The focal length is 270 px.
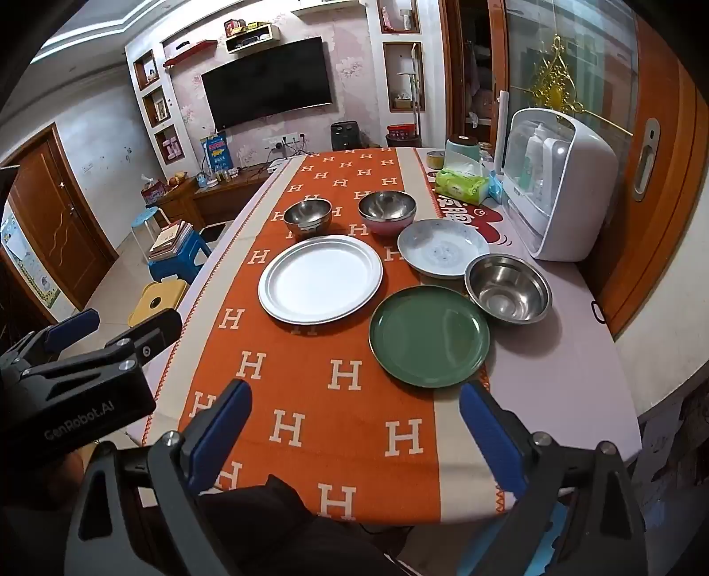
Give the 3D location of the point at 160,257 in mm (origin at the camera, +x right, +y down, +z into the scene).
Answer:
(-1014, -249, 1122)

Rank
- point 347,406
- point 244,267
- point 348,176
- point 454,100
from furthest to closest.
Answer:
point 454,100
point 348,176
point 244,267
point 347,406

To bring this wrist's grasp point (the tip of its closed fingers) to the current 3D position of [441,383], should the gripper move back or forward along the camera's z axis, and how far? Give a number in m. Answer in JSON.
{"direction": "forward", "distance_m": 0.192}

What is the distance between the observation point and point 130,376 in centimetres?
6.7

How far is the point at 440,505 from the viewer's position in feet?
0.77

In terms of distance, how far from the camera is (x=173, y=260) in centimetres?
115.5

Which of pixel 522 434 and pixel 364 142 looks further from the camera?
pixel 364 142

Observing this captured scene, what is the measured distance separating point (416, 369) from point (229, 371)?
0.927ft

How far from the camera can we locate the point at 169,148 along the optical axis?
191.1cm

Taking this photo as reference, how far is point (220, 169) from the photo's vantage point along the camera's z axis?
6.771 feet

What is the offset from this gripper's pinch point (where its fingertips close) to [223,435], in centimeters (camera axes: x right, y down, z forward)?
(-5.2, 1.3, -4.3)

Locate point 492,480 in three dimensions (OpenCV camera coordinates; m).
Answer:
(0.160, 0.206, 0.241)

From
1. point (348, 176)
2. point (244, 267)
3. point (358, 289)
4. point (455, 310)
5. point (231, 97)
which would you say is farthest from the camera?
point (231, 97)

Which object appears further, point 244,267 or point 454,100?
point 454,100

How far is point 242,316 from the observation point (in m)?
0.46

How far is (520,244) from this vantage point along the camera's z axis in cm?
50.5

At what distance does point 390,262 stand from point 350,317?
14.5cm

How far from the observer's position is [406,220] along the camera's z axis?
50.4 cm

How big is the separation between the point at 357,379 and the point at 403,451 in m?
0.12

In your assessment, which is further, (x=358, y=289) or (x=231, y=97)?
(x=231, y=97)

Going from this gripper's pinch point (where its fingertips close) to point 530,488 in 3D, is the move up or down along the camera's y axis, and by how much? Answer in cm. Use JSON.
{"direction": "down", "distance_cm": 1.6}

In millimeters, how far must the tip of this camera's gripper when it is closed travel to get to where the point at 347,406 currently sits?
224

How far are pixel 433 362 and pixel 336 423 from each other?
0.500 feet

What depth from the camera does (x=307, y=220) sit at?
58.7cm

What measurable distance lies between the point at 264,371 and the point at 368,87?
2223 millimetres

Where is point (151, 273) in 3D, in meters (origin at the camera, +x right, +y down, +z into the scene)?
(-1.137, -0.179, 1.189)

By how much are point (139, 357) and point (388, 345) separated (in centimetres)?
32.4
